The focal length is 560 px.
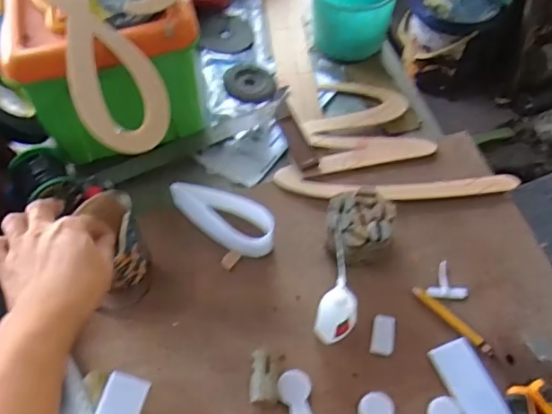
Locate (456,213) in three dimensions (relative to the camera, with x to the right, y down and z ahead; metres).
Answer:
(0.208, 0.008, 0.655)

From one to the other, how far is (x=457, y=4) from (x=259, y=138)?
0.986 m

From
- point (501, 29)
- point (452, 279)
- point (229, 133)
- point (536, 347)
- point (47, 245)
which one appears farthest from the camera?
point (501, 29)

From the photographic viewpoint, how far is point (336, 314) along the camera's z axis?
535 mm

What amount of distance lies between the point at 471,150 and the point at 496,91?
969 millimetres

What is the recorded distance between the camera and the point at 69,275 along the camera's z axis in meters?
0.426

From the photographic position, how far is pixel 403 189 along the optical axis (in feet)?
2.152

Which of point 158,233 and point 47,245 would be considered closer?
point 47,245

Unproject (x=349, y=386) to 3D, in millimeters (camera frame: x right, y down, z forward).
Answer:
(72, 175, 548)

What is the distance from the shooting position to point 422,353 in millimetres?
564

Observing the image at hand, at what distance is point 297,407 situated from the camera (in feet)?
1.749

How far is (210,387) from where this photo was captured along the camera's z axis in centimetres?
55.4

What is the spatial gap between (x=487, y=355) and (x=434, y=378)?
0.059 metres

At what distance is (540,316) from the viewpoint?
579mm

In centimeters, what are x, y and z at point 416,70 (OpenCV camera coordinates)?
(38.2, -37.3, 154.3)

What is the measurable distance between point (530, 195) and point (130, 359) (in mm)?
681

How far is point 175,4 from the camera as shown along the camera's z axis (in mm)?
606

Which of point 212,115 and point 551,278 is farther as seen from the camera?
point 212,115

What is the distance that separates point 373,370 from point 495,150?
1181 mm

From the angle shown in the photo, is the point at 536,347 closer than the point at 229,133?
Yes

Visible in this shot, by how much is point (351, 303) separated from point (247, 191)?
210 millimetres

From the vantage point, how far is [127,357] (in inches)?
22.10

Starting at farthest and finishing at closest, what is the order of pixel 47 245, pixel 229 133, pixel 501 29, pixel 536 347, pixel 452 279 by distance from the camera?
pixel 501 29 → pixel 229 133 → pixel 452 279 → pixel 536 347 → pixel 47 245
